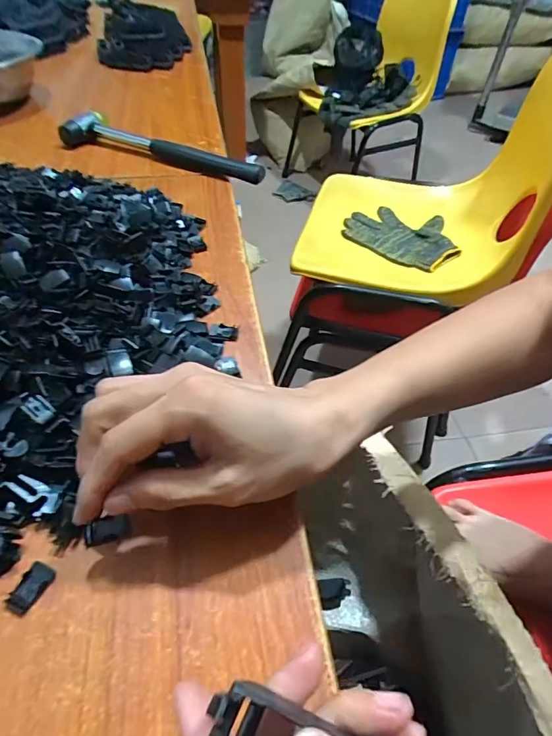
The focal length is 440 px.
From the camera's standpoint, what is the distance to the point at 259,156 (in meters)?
1.83

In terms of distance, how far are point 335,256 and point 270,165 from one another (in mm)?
1309

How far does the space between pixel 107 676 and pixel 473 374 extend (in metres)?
0.23

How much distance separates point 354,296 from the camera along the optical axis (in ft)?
2.20

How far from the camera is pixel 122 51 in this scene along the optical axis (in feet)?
2.25

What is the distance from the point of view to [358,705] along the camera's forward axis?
14.5cm

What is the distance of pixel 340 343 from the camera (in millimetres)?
738

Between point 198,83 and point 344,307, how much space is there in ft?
1.30

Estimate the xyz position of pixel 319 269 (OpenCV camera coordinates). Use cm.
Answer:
(6.7, -15.2, 67.0)

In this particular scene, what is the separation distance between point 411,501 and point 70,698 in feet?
0.78

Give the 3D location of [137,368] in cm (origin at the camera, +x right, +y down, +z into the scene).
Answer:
(-8.4, 0.0, 26.5)

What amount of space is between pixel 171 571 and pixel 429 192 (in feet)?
2.71

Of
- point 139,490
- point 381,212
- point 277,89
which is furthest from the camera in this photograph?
point 277,89

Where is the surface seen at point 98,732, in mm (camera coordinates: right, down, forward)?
(-69, 141, 168)

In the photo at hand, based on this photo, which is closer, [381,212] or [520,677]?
[520,677]

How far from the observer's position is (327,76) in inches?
58.34

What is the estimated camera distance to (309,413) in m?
0.20

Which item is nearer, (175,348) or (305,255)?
(175,348)

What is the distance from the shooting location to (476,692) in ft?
1.08

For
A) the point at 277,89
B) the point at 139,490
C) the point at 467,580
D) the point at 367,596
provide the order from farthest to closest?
the point at 277,89 → the point at 367,596 → the point at 467,580 → the point at 139,490

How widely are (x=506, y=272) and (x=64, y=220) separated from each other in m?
0.55

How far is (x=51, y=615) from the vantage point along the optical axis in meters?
0.19

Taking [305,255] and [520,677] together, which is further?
[305,255]
